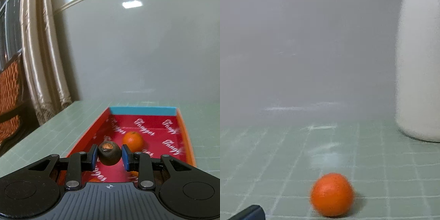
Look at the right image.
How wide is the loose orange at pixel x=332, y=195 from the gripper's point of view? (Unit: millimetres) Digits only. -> 39
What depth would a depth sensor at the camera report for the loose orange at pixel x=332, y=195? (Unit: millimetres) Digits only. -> 237
